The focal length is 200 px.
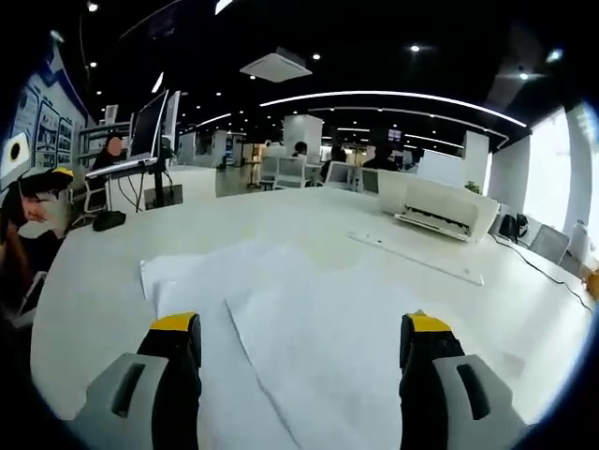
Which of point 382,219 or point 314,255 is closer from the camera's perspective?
point 314,255

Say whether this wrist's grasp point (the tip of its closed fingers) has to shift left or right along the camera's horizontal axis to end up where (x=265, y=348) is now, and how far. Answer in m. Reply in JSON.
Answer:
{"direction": "left", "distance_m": 0.040}

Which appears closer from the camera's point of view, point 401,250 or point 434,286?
point 434,286

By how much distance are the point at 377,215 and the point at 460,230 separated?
0.969 feet

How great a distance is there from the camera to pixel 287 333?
157mm

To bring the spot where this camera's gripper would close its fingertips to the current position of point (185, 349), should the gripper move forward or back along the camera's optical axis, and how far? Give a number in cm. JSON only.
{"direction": "back", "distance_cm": 6.6}

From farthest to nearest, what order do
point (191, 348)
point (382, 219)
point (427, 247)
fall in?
point (382, 219)
point (427, 247)
point (191, 348)

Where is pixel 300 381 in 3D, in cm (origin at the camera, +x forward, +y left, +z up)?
(11.1, -0.1, -11.1)

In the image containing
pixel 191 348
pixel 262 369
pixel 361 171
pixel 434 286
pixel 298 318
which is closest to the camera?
pixel 191 348

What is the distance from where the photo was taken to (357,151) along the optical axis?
4.563 metres

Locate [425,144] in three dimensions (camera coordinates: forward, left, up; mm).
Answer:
(4492, -3620, 2395)

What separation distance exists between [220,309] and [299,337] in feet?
0.271

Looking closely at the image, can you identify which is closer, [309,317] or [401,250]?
[309,317]

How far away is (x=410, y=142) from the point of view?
4647 millimetres

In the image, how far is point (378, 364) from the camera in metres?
0.125

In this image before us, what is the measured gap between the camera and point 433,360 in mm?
52

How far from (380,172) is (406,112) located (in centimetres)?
515.7

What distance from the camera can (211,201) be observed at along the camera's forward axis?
22.51 inches

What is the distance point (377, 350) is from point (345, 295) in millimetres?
82

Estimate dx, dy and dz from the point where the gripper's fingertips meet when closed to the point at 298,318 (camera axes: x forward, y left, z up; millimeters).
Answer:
(48, 13, -32)

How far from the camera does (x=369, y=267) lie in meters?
0.283

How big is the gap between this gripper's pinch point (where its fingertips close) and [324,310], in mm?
70

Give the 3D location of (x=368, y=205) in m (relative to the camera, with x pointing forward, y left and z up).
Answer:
(0.730, -0.264, 0.085)

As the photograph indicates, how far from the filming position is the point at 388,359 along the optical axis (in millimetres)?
128

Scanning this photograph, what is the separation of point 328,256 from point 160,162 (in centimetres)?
72.1

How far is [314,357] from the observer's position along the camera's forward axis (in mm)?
133

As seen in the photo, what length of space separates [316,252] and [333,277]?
74 millimetres
